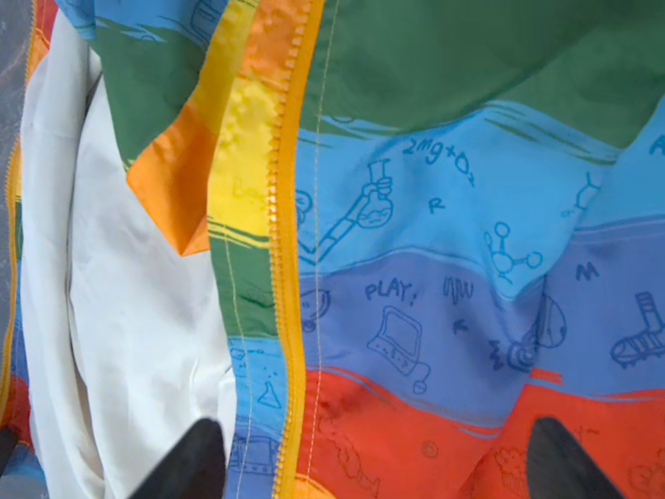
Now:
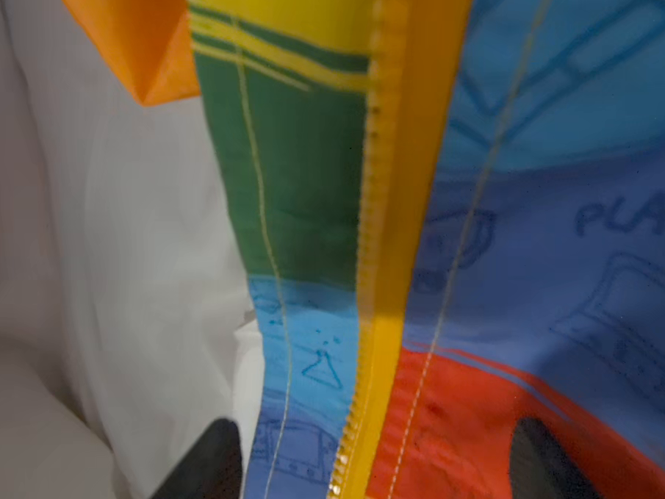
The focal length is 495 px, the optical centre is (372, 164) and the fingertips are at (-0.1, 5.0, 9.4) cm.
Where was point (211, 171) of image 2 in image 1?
[207, 287]
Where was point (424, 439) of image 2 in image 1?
[321, 424]
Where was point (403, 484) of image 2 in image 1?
[315, 458]
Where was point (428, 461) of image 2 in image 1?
[325, 438]
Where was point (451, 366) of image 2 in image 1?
[329, 376]
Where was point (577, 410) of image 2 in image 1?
[378, 383]
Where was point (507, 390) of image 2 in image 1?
[352, 385]
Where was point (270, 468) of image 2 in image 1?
[241, 472]
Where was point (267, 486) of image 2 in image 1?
[239, 486]
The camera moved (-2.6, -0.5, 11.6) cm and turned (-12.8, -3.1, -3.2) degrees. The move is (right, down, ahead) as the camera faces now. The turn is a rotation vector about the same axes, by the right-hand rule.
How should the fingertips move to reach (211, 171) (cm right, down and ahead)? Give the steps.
Match in image 1: (207, 287)
Lens distortion: small, but non-square pixels can throw off triangulation
Estimated depth ~ 12.2 cm
Right of the camera = (x - centre x) * depth / focal length = (211 - 372) * 12.2 / 495 = -4.0 cm
Down from the camera = (y - centre y) * depth / focal length = (171 - 164) * 12.2 / 495 = 0.2 cm
Offset = (right, down, depth) - fingertips = (-4.0, 0.2, 12.2) - (-0.1, 5.0, 9.4) = (-3.9, -4.8, 2.8) cm
Between the fingers? no
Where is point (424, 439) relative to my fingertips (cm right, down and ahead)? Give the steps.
Match in image 1: (321, 424)
Lens distortion: small, but non-square pixels can throw off triangulation
Estimated depth ~ 9.8 cm
Right of the camera ~ 1.0 cm
Down from the camera ~ 5.1 cm
Offset = (right, down, depth) - fingertips = (1.0, 5.1, 9.8) - (-0.1, 5.0, 9.4) = (1.1, 0.1, 0.4) cm
Between the fingers? yes
